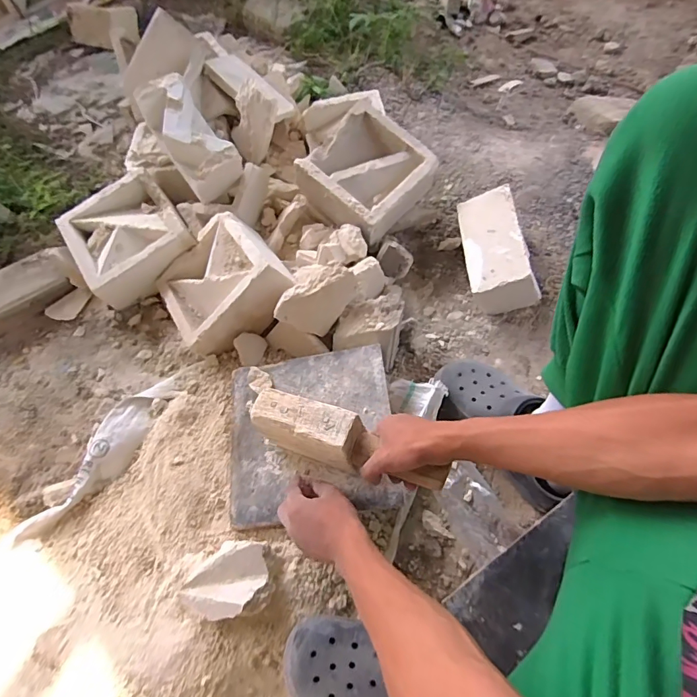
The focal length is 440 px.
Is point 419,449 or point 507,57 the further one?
point 507,57

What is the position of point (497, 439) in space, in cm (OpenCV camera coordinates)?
(14.6, 8.9, 42.7)

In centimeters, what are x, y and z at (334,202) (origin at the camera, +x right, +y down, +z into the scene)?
(-2.5, -27.3, 81.7)

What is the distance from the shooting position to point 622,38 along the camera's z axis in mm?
1605

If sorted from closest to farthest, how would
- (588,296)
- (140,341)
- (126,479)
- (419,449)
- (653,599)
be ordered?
(653,599) < (588,296) < (419,449) < (126,479) < (140,341)

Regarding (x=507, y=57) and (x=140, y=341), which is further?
(x=507, y=57)

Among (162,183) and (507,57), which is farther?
(507,57)

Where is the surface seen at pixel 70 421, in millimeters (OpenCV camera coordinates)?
(-477, 125, 749)

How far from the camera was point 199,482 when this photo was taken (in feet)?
2.118

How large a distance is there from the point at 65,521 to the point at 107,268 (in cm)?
42.9

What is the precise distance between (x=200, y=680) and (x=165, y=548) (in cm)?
16.3

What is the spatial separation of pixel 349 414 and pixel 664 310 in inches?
12.84

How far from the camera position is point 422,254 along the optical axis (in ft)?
2.903

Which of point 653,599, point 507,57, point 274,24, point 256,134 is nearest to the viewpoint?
point 653,599

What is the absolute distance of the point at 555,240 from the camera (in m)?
0.868

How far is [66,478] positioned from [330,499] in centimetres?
46.7

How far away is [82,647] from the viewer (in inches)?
22.07

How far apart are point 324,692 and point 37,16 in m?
1.945

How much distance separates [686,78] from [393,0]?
1.537 m

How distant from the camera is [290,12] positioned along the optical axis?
3.956 ft

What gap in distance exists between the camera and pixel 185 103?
0.795m

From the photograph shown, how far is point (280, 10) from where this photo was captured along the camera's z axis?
1.213 metres

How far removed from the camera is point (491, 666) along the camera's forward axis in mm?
293
